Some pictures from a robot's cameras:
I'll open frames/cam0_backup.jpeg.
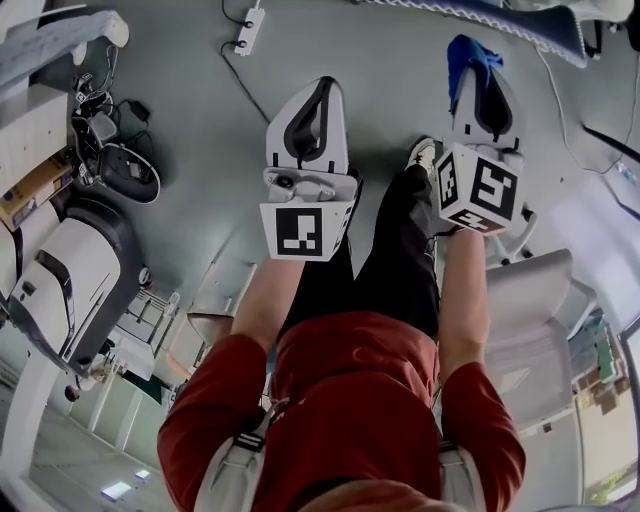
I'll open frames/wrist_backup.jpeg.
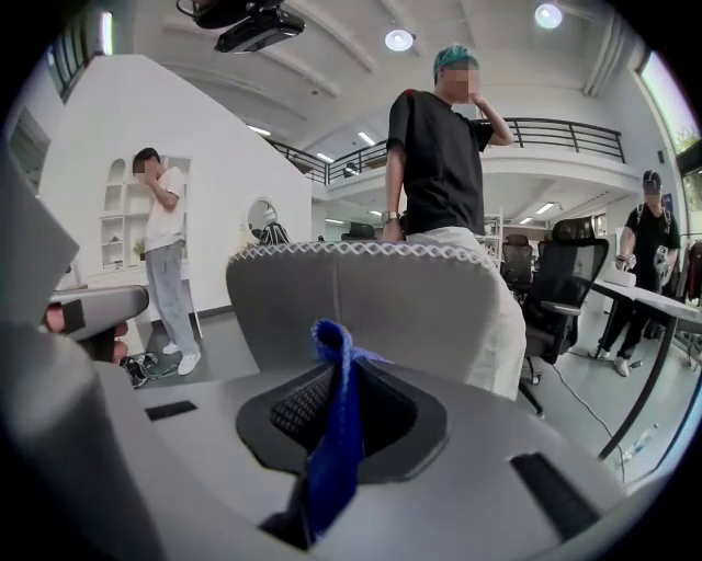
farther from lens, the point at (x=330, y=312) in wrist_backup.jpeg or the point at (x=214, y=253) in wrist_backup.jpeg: The point at (x=214, y=253) in wrist_backup.jpeg
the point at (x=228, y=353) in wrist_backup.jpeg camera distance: 1.135 metres
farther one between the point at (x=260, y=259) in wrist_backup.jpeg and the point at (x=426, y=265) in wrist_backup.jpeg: The point at (x=260, y=259) in wrist_backup.jpeg
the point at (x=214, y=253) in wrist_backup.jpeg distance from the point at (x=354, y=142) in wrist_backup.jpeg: 7.222 metres
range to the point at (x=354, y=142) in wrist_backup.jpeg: 5.960 metres
